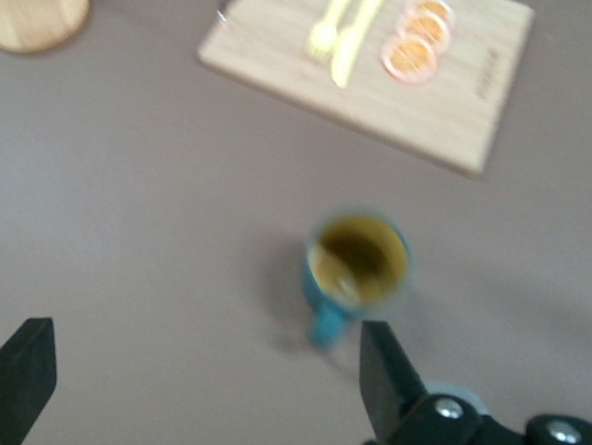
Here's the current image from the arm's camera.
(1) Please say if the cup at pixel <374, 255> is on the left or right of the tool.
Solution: Right, judging by the image.
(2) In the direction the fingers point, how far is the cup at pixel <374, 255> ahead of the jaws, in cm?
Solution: I'd say 27.7 cm.
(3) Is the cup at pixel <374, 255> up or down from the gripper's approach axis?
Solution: It's down in the gripper's frame.
